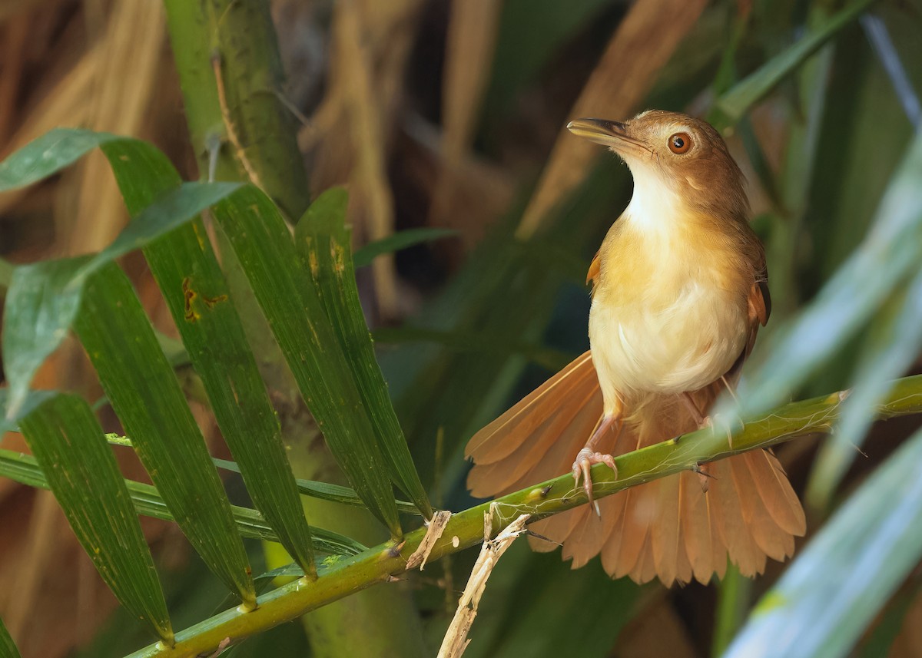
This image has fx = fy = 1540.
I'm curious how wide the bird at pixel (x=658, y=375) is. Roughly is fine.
9 centimeters.
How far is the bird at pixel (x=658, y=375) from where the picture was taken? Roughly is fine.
54 centimeters.
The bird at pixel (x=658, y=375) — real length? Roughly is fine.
16 centimeters.
